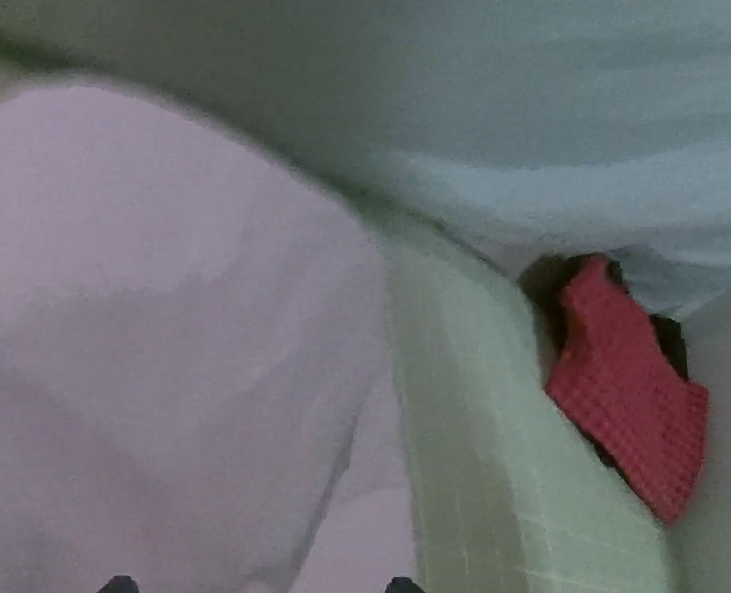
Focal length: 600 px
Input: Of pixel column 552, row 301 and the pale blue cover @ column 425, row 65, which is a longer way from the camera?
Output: Pixel column 552, row 301.
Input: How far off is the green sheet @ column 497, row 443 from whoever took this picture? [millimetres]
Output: About 406 mm.
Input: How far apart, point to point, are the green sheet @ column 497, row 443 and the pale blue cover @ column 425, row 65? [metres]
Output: About 0.282 m.
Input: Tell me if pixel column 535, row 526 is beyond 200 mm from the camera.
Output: Yes.
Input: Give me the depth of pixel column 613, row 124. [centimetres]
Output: About 48.5 cm.
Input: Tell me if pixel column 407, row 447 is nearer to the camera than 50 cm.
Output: Yes.
